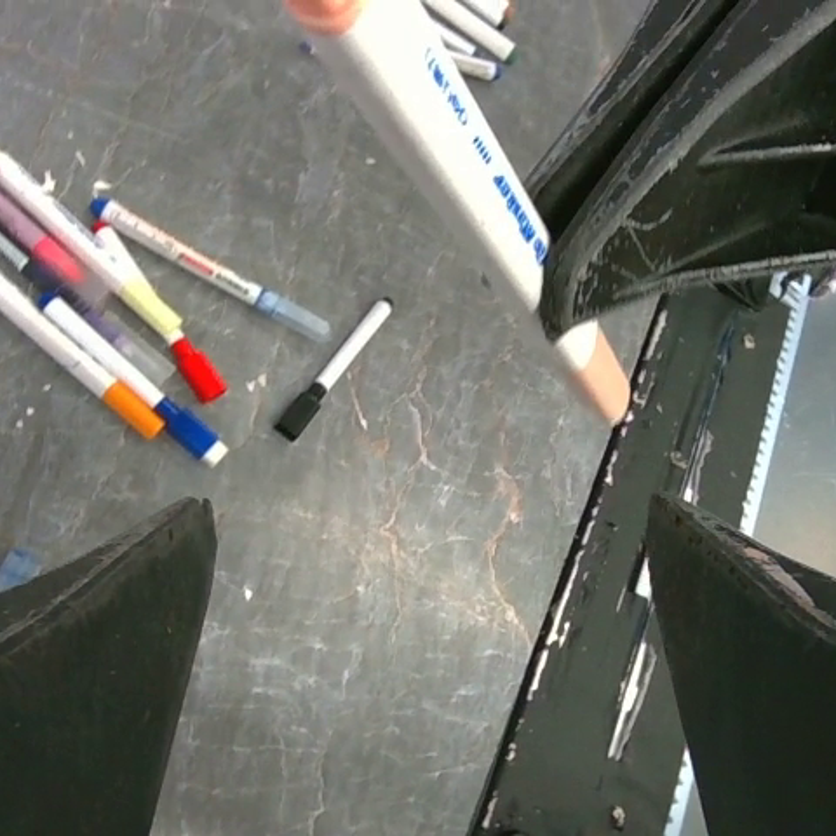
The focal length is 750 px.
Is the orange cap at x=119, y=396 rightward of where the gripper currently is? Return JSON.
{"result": false}

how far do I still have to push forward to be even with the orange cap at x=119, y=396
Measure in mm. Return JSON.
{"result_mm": 155}

